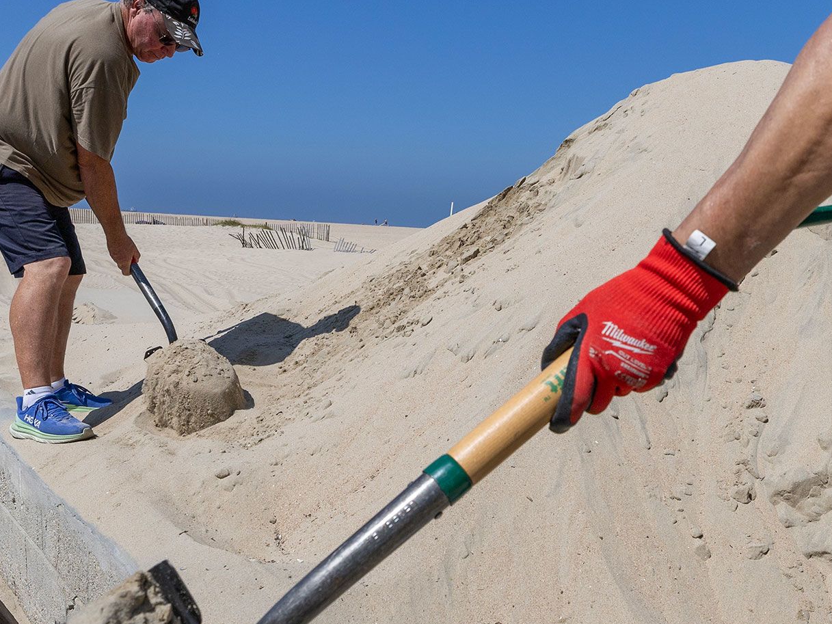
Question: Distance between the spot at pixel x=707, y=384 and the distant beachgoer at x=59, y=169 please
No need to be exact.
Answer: 1.9 meters

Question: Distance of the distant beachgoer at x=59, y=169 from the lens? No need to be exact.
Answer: 3.1 meters

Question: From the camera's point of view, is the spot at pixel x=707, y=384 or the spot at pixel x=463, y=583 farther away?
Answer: the spot at pixel x=707, y=384

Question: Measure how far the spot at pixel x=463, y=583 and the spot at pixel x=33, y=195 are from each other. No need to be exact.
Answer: 1.9 meters

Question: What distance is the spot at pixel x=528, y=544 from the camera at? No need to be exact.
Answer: 1.9 meters

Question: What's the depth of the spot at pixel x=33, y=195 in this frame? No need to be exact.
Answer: 3.0 meters

